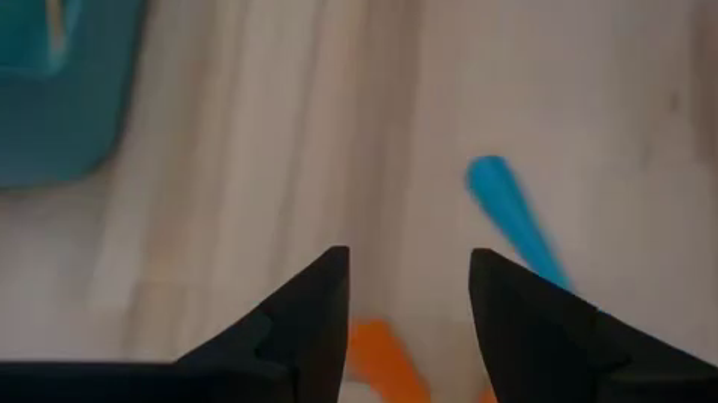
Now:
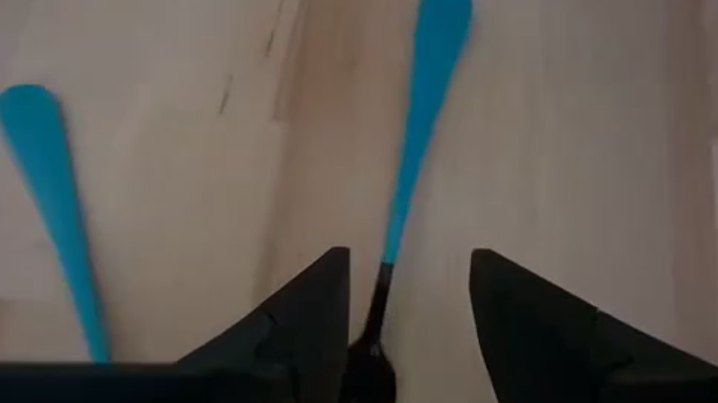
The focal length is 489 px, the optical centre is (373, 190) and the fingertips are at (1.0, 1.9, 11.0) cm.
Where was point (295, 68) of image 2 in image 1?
[705, 118]
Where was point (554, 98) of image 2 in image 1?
out of view
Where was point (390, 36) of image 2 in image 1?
out of view
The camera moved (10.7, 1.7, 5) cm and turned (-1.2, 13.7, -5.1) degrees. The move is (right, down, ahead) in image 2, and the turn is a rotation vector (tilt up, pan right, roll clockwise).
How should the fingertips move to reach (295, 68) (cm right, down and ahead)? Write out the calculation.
Match in image 1: (705, 118)
Lens distortion: small
Without the rotation = (705, 118) rotated by (1.2, -13.7, 5.1) degrees = (561, 138)
Disparity in x = 561 − 295 = 266 px
Pixels from centre = 561 − 373 = 188 px
Depth = (focal length × move right − pixels from centre × move ahead) ÷ disparity = (489 × 10.7 − 188 × 5) ÷ 266 = (5232.3 − 940) ÷ 266 = 4292.3 ÷ 266 = 16.1 cm
Right of the camera = (x − centre x) × depth ÷ focal length = (295 − 373) × 16.1 ÷ 489 = -2.6 cm
Down from the camera = (y − centre y) × depth ÷ focal length = (68 − 190) × 16.1 ÷ 489 = -4.0 cm
From the fingertips = (right, down, depth) − fingertips = (-2.6, -4.0, 16.1) − (1.0, 1.9, 11.0) = (-3.6, -5.9, 5.1) cm
Is that point where the fingertips would close? no
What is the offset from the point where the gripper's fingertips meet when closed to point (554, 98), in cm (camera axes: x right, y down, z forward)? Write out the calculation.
Match in image 1: out of view, so can't triangulate
Estimated depth ≈ 16.0 cm
Right of the camera = (x − centre x) × depth ÷ focal length = (554 − 373) × 16.0 ÷ 489 = 5.9 cm
Down from the camera = (y − centre y) × depth ÷ focal length = (98 − 190) × 16.0 ÷ 489 = -3.0 cm
From the fingertips = (right, down, depth) − fingertips = (5.9, -3.0, 16.0) − (1.0, 1.9, 11.0) = (4.9, -4.9, 5.0) cm
Is that point where the fingertips would close? no
